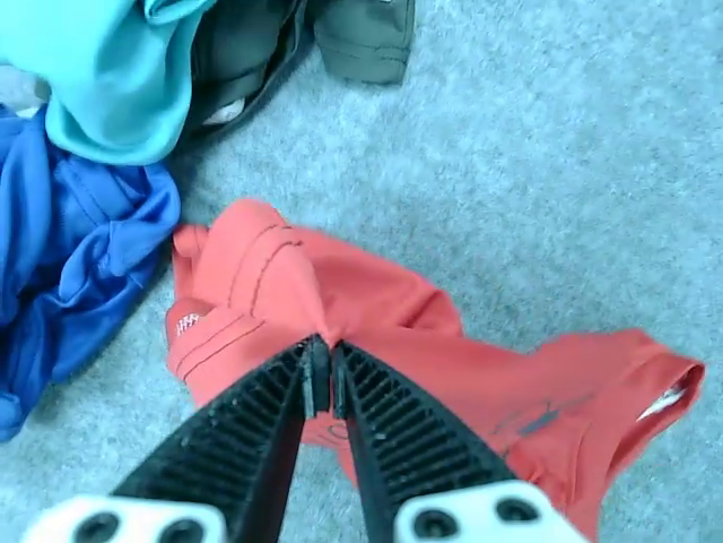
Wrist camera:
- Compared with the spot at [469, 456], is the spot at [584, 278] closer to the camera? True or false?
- false
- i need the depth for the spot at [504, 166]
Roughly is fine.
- I'd say 290 millimetres.
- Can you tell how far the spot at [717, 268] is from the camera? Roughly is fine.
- Around 294 millimetres.
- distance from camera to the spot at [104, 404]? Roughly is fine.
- I'd say 287 millimetres.
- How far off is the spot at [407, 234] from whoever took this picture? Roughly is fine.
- Roughly 289 millimetres.
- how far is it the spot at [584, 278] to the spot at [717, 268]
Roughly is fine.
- 76 millimetres or so.
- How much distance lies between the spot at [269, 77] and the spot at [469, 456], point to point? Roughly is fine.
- About 236 millimetres apart.
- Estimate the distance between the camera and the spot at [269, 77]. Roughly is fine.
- It's roughly 273 millimetres from the lens.
